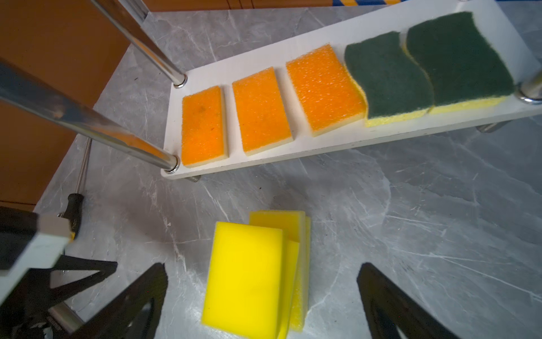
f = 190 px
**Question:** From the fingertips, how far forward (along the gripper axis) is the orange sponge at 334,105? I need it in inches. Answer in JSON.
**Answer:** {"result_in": 7}

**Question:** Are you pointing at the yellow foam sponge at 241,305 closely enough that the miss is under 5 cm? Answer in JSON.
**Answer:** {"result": false}

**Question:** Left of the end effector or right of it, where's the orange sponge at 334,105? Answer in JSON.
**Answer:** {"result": "right"}

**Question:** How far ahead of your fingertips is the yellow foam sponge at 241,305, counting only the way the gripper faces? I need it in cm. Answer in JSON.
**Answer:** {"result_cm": 4}

